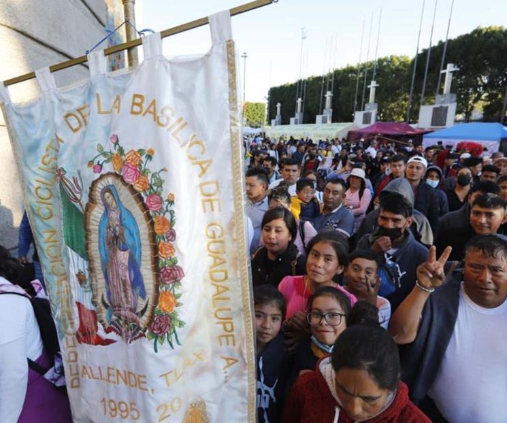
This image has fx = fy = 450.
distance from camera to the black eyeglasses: 1.6 m
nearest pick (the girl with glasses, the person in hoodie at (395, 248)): The girl with glasses
